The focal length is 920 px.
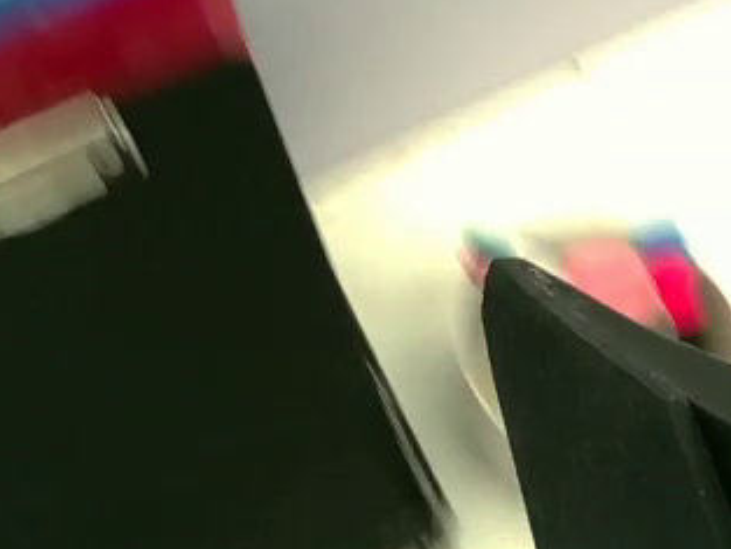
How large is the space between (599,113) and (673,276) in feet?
0.717

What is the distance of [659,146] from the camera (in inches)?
26.32

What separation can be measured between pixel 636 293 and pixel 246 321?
7.38 inches

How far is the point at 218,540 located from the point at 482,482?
178 mm

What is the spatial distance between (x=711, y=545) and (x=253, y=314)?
13.04 inches

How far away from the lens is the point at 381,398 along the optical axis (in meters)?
0.465

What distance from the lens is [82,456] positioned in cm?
40.5

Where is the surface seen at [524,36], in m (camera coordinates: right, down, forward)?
(0.116, -0.176, 0.677)

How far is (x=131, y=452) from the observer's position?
41.4cm

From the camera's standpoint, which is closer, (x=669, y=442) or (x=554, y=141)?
(x=669, y=442)

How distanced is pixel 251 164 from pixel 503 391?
246mm

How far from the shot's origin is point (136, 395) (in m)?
0.401

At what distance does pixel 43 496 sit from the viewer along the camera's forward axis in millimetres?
408

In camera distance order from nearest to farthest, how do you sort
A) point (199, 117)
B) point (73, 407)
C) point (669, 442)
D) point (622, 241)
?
point (669, 442) → point (199, 117) → point (73, 407) → point (622, 241)

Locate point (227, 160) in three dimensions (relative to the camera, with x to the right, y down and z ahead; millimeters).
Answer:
(-56, -47, 368)

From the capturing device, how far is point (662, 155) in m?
0.666

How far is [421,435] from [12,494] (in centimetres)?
26.3

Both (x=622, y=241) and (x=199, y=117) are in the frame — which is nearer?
(x=199, y=117)

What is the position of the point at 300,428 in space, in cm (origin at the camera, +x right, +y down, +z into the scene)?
(-3.2, 7.3, 44.6)

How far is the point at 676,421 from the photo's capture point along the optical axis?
0.090 metres

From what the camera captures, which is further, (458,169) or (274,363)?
(458,169)

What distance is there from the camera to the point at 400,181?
2.206 ft

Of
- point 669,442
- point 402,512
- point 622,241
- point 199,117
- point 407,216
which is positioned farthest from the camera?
point 407,216
